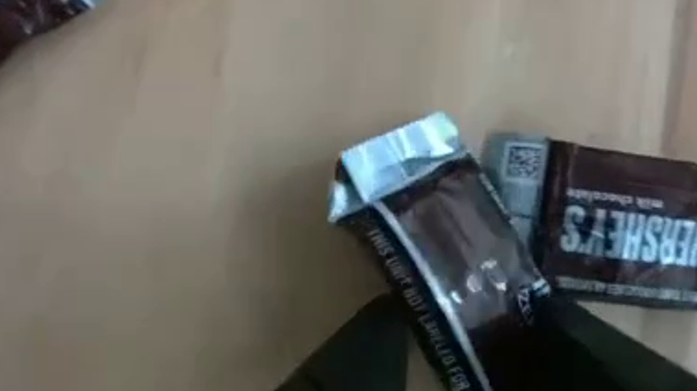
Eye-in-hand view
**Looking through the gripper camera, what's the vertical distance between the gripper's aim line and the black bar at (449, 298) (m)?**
up: 0.016 m

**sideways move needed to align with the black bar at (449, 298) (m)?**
left: 0.007 m

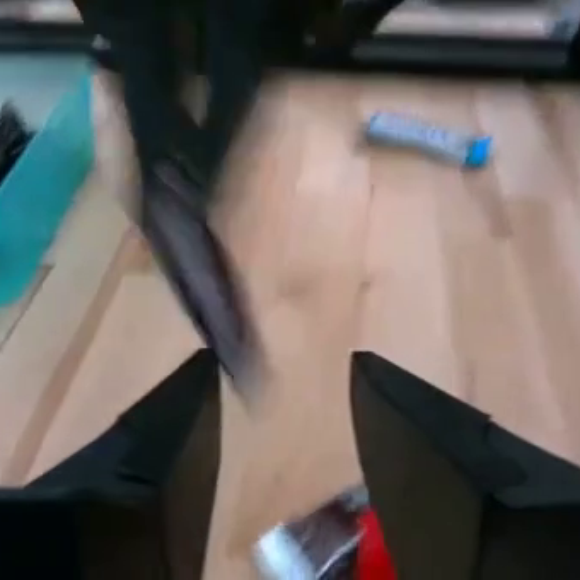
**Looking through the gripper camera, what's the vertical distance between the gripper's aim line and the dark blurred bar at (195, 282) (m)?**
up: 0.016 m

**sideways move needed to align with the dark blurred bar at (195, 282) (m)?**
left: 0.019 m

